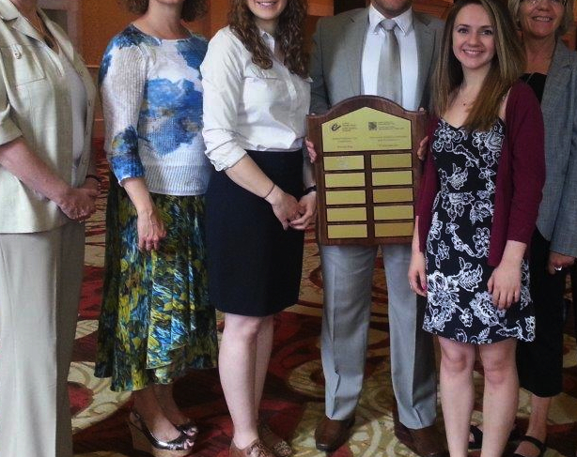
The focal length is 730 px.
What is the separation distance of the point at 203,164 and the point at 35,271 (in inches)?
23.5

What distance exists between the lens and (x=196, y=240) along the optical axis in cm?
243

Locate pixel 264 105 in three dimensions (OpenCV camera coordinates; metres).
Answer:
(-0.07, -0.37, 2.18)

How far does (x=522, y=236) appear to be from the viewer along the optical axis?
191 centimetres

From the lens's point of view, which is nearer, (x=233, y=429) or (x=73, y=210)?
(x=73, y=210)

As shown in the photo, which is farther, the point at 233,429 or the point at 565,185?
the point at 233,429

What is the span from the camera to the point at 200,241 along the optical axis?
2.44 meters

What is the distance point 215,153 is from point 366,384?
1.41 meters

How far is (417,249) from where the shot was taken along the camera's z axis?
2194 millimetres

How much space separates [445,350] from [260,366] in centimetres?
66

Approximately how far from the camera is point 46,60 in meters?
2.06

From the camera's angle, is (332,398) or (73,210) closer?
(73,210)

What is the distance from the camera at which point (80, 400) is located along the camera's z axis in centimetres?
298

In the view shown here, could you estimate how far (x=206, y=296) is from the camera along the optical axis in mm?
2506

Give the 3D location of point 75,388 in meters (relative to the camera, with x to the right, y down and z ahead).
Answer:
(-0.87, 0.65, 3.08)

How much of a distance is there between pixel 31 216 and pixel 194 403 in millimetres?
1230

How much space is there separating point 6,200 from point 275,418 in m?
1.34

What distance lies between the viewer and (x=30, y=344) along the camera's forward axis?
2132mm

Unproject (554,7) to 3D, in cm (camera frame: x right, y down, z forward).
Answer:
(81, -68, 216)

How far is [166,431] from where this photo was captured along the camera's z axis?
259 centimetres

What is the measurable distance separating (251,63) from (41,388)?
3.67 feet
